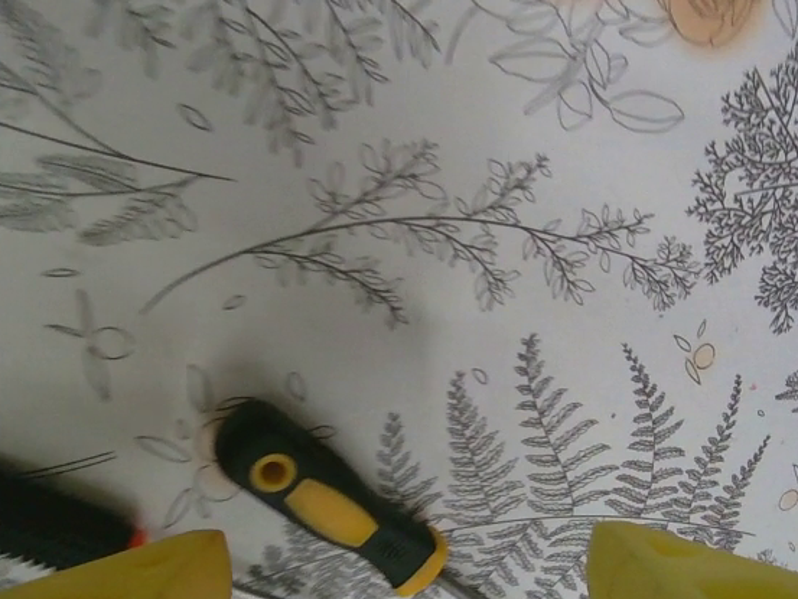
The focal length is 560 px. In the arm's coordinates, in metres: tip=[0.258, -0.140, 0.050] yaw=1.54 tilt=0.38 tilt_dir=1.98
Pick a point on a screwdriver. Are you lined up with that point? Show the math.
Screwdriver: at (267, 453)
Where the gripper would land: (362, 473)
Offset right in the image ≈ -0.019 m
Offset up in the image ≈ 0.010 m
Image right, in the arm's axes = (cos(yaw), sin(yaw)) = (cos(1.54), sin(1.54)) = (0.031, 1.000)
Image up, in the arm's axes = (-sin(yaw), cos(yaw)) = (-1.000, 0.031)
Move = offset right × image right + offset up × image up = -0.019 × (0.031, 1.000) + 0.010 × (-1.000, 0.031) = (-0.011, -0.019) m
Goal = tip + move = (0.258, -0.140) + (-0.011, -0.019) = (0.247, -0.159) m
Distance to move = √((-0.011)² + (-0.019)²) = 0.022 m
Lined up (within 0.02 m)? 0.022 ≥ 0.02, so no
